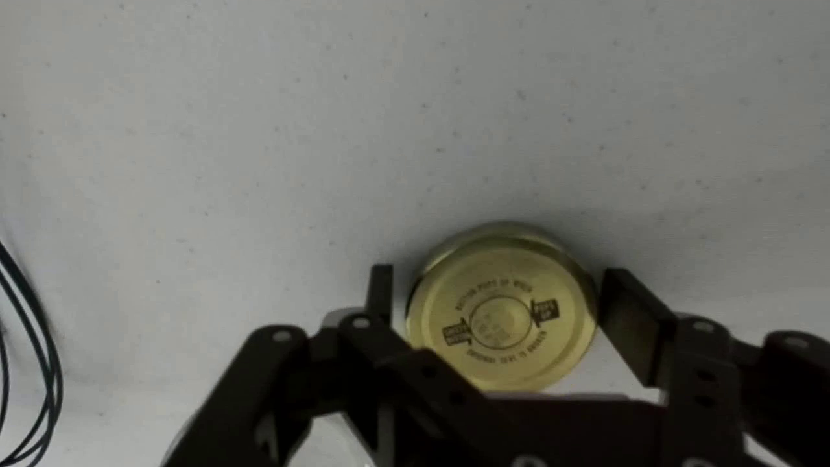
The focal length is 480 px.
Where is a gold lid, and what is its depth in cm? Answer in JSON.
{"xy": [502, 303], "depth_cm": 15.7}
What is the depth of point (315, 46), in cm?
14.3
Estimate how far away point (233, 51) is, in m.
0.143
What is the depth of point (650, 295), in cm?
13.9
